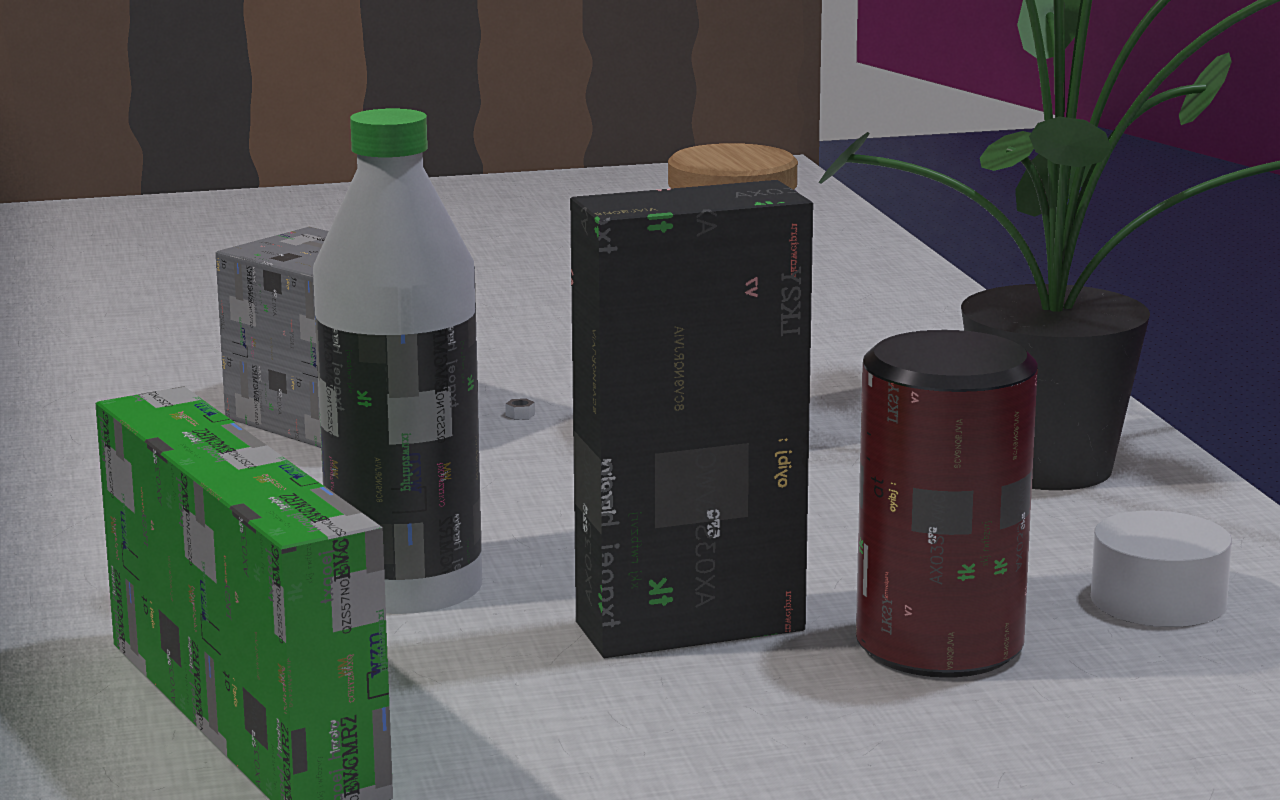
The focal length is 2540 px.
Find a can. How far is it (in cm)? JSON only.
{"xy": [945, 501], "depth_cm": 94.9}
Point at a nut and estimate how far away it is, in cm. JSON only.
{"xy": [520, 409], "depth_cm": 126.4}
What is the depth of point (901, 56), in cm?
662.5
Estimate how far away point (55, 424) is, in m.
1.262
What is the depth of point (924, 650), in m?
0.969
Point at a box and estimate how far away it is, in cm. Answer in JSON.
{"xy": [690, 414], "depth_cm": 97.2}
